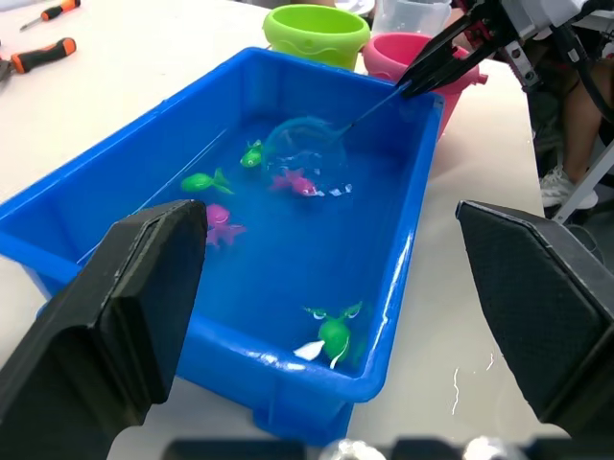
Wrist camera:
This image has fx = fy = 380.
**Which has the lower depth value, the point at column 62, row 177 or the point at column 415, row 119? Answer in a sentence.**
Weighing the point at column 62, row 177 against the point at column 415, row 119 for camera distance, the nearer is the point at column 62, row 177.

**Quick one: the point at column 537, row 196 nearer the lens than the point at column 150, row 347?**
No.

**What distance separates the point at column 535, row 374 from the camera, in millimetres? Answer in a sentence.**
Seen from the camera, the point at column 535, row 374 lies at a depth of 69 mm.

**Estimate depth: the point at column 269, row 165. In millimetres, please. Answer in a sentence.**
The distance between the lens and the point at column 269, row 165 is 311 mm.

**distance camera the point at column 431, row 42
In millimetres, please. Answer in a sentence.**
The distance between the lens and the point at column 431, row 42 is 276 mm.

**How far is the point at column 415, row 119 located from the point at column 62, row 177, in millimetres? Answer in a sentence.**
The point at column 62, row 177 lies at a distance from the point at column 415, row 119 of about 252 mm.

